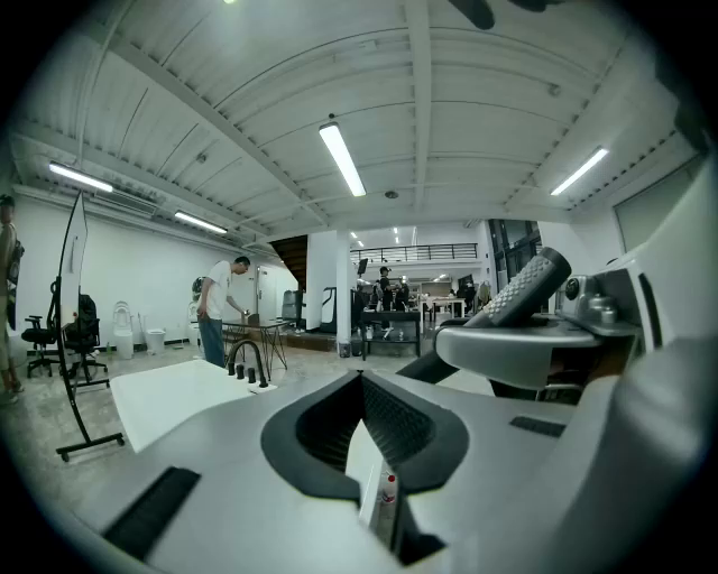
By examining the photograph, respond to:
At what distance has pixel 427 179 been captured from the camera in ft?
7.770

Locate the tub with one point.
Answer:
(169,391)

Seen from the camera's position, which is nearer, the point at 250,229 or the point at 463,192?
the point at 463,192

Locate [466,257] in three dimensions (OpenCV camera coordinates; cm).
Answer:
(349.1, -93.6, 484.8)

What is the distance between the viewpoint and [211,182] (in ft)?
6.628

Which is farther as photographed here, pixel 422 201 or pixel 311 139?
pixel 422 201

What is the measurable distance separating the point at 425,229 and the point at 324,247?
326.2cm

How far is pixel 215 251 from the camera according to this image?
403.5 cm

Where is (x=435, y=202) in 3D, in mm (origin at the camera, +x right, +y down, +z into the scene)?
(1569, -1676, 2998)

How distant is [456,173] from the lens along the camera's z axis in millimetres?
2123

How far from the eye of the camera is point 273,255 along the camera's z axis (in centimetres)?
519.8

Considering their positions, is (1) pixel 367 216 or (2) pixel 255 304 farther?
(2) pixel 255 304

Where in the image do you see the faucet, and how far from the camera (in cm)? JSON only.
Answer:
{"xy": [251, 375], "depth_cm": 86.5}

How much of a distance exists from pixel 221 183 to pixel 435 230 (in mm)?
5587

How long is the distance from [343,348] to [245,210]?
3540mm

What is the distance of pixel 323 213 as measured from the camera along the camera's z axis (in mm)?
3450

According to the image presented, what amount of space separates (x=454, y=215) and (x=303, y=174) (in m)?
2.871

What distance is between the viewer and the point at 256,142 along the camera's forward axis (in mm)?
1537

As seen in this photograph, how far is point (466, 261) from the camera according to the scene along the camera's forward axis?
483.5cm
